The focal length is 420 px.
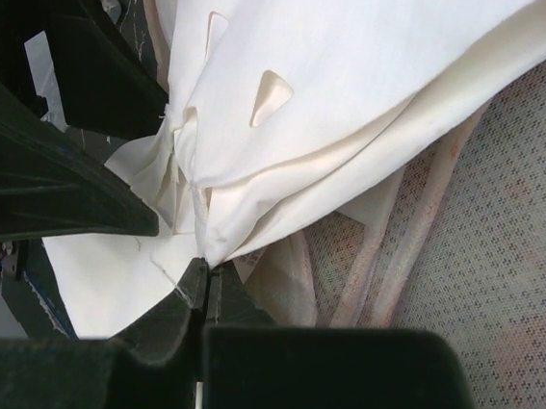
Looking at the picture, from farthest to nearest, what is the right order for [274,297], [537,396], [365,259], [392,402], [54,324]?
[54,324] → [274,297] → [365,259] → [537,396] → [392,402]

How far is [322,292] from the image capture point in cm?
17.3

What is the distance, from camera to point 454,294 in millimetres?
140

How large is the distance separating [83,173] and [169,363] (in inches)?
4.72

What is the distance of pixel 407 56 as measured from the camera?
0.416 ft

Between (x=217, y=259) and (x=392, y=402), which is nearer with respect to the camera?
(x=392, y=402)

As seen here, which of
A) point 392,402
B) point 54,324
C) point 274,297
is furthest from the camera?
point 54,324

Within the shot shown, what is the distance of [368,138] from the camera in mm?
133

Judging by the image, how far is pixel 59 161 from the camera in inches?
5.64

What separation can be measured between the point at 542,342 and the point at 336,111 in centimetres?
9.0

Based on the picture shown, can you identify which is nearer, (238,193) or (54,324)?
(238,193)

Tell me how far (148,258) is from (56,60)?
0.108 metres

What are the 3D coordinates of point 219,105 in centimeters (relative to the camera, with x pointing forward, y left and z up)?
(16.2, 2.1, 3.8)

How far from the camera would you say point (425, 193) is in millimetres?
147

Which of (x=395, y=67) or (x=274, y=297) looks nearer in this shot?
(x=395, y=67)

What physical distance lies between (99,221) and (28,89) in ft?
0.288

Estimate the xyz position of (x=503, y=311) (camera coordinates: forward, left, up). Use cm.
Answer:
(13.2, -6.9, -3.3)

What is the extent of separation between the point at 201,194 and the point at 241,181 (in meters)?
0.020

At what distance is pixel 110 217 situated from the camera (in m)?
0.163

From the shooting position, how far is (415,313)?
0.487ft

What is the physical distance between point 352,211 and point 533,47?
0.245 ft

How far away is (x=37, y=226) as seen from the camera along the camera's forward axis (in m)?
0.163

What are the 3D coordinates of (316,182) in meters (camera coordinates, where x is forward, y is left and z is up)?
(0.141, -0.014, 0.007)
